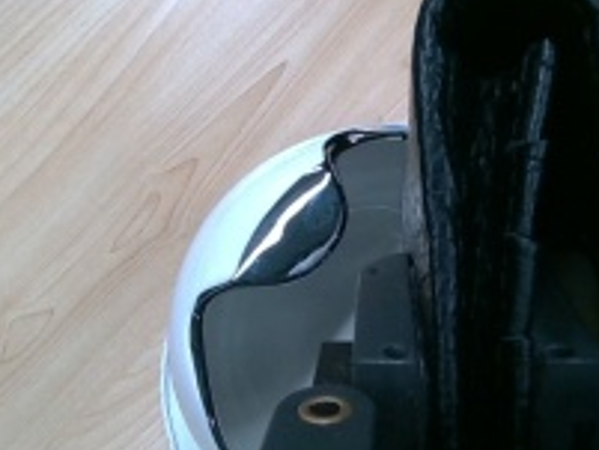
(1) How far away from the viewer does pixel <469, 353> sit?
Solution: roughly 8.0 centimetres
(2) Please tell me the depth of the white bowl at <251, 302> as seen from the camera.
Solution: roughly 18.4 centimetres
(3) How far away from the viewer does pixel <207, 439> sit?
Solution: roughly 18.6 centimetres
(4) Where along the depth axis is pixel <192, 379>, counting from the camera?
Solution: roughly 18.4 centimetres
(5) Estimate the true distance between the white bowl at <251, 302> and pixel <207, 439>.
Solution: roughly 4.2 centimetres
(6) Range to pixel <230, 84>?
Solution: roughly 35.1 centimetres
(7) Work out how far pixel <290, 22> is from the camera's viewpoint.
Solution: roughly 36.3 centimetres
